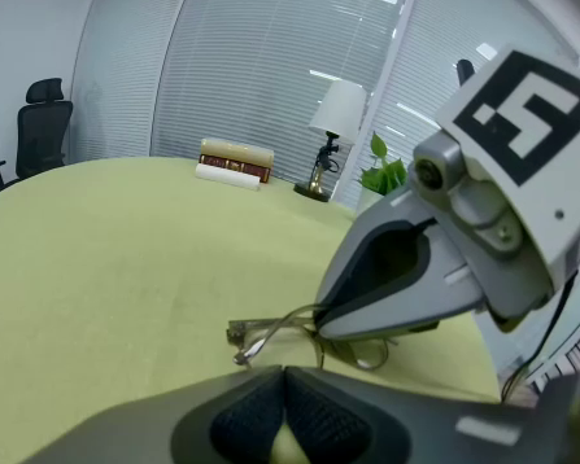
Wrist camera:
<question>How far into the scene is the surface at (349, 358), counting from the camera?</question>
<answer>In this image, the depth of the surface at (349, 358) is roughly 12.7 cm.</answer>
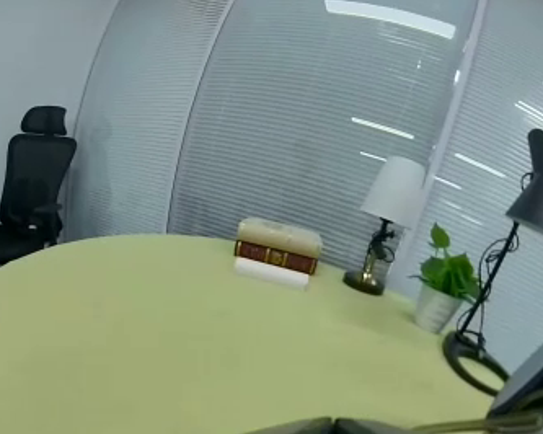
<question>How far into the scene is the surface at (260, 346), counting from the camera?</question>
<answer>In this image, the depth of the surface at (260, 346) is roughly 27.9 cm.</answer>
